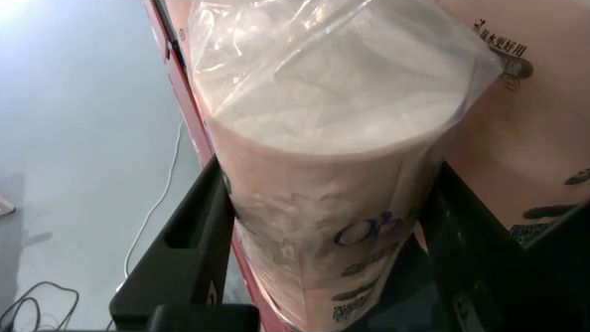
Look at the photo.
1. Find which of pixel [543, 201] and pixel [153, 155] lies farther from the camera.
pixel [153, 155]
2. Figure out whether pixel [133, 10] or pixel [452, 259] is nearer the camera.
pixel [452, 259]
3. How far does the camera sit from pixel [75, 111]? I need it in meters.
roughly 1.63 m
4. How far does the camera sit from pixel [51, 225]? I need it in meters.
roughly 1.31 m
